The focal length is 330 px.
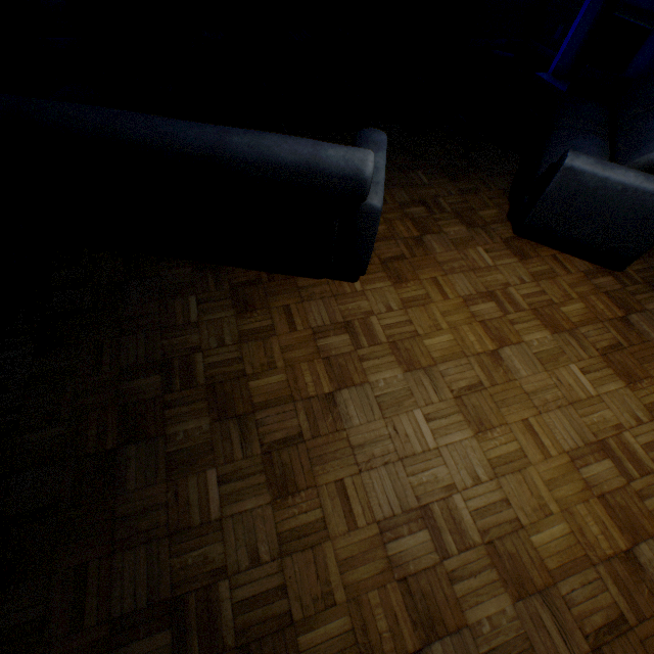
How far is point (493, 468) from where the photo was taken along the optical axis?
6.23 feet

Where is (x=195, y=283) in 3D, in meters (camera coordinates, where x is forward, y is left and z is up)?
(2.49, 1.00, 0.33)

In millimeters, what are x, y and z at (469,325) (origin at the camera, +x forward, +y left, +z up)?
(2477, -1080, 12)

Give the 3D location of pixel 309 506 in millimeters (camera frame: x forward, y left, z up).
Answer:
(1714, 94, -940)

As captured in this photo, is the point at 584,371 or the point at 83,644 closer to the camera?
the point at 83,644

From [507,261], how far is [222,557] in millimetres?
3029

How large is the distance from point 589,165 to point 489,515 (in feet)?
8.56

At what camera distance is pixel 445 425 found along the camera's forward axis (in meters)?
2.02

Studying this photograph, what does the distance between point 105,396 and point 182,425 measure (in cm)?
51

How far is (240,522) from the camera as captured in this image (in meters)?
1.65

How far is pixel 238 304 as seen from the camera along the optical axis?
2.42m

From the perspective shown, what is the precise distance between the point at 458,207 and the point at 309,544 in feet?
10.4

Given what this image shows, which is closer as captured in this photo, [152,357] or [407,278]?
[152,357]

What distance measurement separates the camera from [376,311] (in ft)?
8.14

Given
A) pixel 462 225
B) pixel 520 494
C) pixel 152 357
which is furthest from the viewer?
pixel 462 225

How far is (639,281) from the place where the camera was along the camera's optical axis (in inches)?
115

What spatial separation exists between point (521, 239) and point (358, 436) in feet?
8.27

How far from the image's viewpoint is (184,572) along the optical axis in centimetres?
152

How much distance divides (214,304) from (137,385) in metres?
0.74

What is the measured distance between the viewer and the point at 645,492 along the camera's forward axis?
6.20ft

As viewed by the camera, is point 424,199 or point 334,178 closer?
point 334,178

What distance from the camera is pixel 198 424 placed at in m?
1.90

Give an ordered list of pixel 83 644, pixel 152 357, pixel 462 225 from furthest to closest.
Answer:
pixel 462 225
pixel 152 357
pixel 83 644
